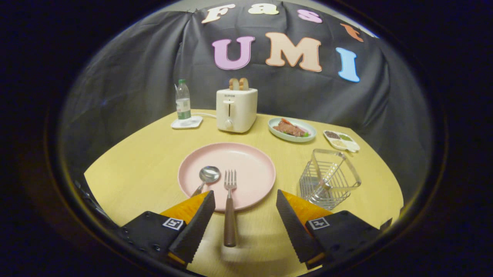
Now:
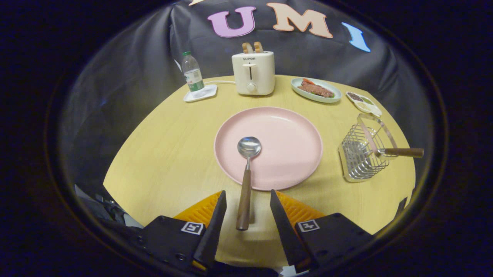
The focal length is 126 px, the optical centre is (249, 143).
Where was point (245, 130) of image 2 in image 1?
[210, 160]
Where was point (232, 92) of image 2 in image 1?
[213, 126]
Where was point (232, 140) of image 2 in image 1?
[197, 167]
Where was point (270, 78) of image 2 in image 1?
[249, 117]
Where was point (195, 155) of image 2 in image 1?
[165, 174]
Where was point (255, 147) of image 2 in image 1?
[213, 175]
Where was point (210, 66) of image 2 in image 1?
[203, 97]
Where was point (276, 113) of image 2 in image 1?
[243, 148]
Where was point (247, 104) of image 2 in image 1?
[222, 139]
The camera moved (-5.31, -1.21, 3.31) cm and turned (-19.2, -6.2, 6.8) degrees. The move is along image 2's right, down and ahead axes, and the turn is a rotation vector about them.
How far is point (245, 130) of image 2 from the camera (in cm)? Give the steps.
In image 1: (210, 160)
Lens distortion: small
Without the rotation = (210, 160) rotated by (19.2, 6.2, -6.8) degrees = (224, 121)
Parallax in x = 224 - 245 = -21 px
Pixels from centre = 224 - 249 = -25 px
Depth = (focal length · move right - pixels from centre · move ahead) / parallax = (126 · (-5.31) - (-25) · 3.31) / (-21) = (-669.06 - (-82.75)) / (-21) = -586.31 / (-21) = 27.9 cm
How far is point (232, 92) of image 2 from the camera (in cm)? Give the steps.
In image 1: (213, 126)
Lens distortion: too large to triangulate
Depth ≈ 45.0 cm
